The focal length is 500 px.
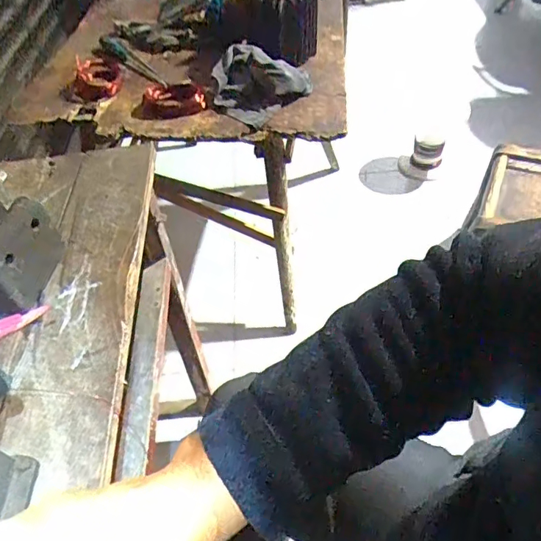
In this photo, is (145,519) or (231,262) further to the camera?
(231,262)

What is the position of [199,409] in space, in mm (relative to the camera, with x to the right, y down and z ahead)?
(-155, 305, 1101)

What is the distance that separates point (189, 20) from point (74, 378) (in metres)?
1.149

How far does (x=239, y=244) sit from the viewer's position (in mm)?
1506

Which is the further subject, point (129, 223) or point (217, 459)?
point (129, 223)

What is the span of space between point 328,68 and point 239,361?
0.766 meters

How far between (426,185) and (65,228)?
1.437 m

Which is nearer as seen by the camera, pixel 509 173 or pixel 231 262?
pixel 509 173

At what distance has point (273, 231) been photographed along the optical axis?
1.266 metres

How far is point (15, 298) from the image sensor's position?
48.4 centimetres

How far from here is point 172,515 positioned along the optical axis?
0.281 meters

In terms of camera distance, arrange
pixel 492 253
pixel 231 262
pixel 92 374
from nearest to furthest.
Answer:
pixel 492 253 → pixel 92 374 → pixel 231 262

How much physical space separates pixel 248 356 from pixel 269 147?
0.583 metres

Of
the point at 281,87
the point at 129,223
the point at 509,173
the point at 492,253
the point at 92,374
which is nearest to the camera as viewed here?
the point at 492,253

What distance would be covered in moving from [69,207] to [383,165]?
1.383 metres

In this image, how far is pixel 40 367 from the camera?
47.3 centimetres

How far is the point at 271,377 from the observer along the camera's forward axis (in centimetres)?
32.8

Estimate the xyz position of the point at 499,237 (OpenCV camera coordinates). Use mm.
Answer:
(140, -20, 306)

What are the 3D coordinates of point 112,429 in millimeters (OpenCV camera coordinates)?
(-135, 136, 429)

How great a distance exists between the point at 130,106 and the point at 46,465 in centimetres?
85.5

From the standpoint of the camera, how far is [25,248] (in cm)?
51.3

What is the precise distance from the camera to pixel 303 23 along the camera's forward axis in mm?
1175

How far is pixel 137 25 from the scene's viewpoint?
1.314 metres
